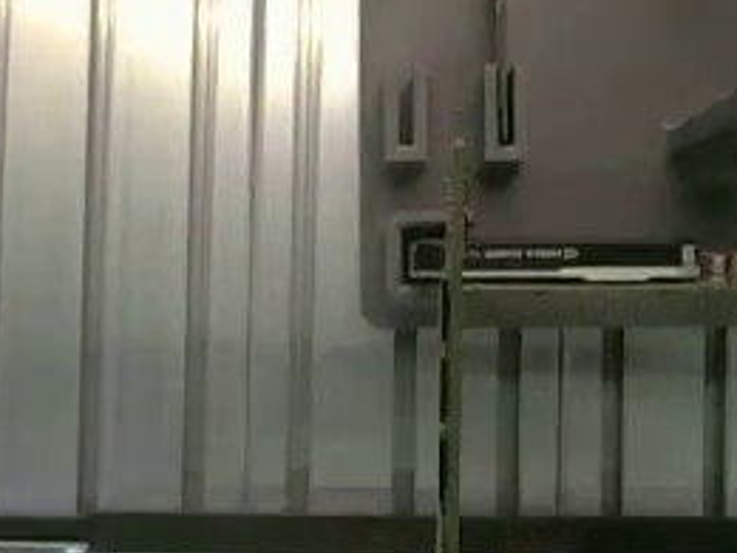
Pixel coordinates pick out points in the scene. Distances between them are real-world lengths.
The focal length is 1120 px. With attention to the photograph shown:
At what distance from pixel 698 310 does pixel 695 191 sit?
0.045 metres

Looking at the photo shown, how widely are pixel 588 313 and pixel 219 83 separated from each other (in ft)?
0.543

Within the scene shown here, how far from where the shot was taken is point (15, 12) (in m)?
0.431

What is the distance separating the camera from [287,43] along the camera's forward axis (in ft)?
1.416

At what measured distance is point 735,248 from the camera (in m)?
0.421

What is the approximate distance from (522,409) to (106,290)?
16.4 centimetres

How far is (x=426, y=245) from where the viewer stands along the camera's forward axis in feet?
1.160

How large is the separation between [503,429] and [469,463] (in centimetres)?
1.8

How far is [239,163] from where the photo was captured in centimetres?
42.9

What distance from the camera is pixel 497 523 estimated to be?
16.11 inches

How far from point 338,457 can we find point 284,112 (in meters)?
0.133

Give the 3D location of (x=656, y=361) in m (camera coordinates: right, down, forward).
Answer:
(0.111, 0.033, 0.426)

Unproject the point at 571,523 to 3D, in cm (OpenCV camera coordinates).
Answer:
(7.5, 9.1, 40.9)

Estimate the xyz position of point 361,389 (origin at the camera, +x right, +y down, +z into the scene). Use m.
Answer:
(-0.002, 0.043, 0.424)

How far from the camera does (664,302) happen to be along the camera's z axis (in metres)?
0.421

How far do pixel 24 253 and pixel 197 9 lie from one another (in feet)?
0.374

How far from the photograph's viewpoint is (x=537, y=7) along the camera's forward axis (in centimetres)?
42.5

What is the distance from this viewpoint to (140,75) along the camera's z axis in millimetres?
430
